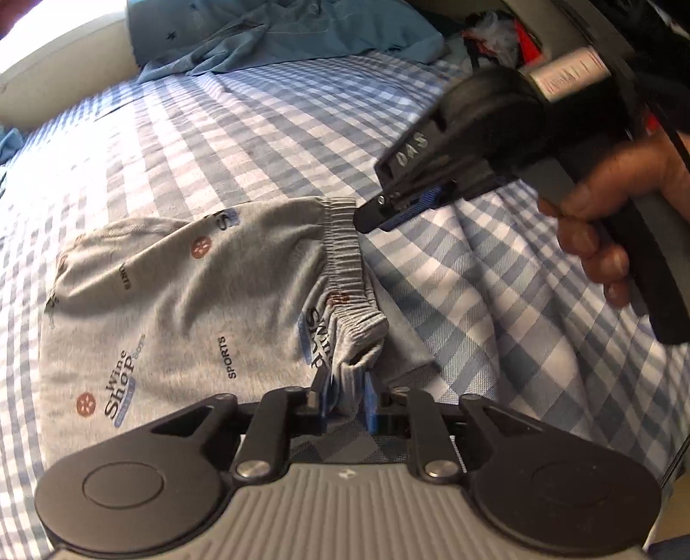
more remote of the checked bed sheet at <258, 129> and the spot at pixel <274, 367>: the checked bed sheet at <258, 129>
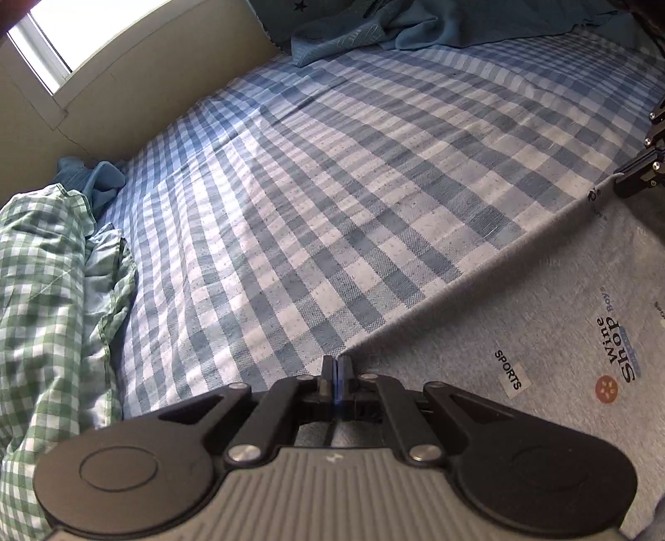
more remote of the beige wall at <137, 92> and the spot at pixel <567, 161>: the beige wall at <137, 92>
